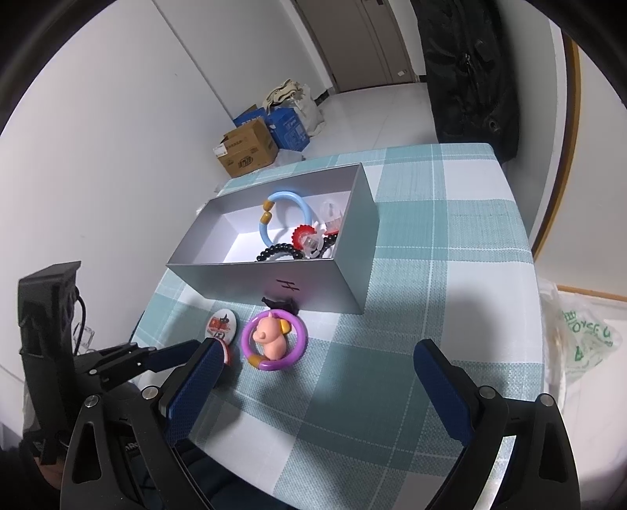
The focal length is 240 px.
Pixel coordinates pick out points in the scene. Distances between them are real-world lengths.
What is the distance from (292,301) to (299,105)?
1513mm

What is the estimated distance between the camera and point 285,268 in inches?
5.60

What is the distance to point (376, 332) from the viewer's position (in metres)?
0.157

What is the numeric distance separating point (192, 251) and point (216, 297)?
5.8 cm

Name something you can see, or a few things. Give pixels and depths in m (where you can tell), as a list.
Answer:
- pig ring [274,339]
- checked teal cloth [431,251]: 0.175 m
- plastic bag [584,341]

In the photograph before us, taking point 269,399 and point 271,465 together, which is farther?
point 269,399

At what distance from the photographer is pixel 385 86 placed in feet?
5.731

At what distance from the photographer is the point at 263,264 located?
0.144m

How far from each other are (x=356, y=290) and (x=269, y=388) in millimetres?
96

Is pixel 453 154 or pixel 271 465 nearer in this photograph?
pixel 271 465

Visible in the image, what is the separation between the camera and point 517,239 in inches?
5.73

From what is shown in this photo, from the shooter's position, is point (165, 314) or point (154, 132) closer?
point (165, 314)

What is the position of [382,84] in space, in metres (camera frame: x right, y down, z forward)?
(0.608, -1.834, 1.788)

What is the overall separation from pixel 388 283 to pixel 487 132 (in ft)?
1.077

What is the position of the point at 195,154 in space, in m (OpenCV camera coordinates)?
(-0.645, -0.610, 1.024)

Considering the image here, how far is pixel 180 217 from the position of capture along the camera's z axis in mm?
1024

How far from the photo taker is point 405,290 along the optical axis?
0.166m

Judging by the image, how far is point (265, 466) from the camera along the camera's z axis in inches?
4.84
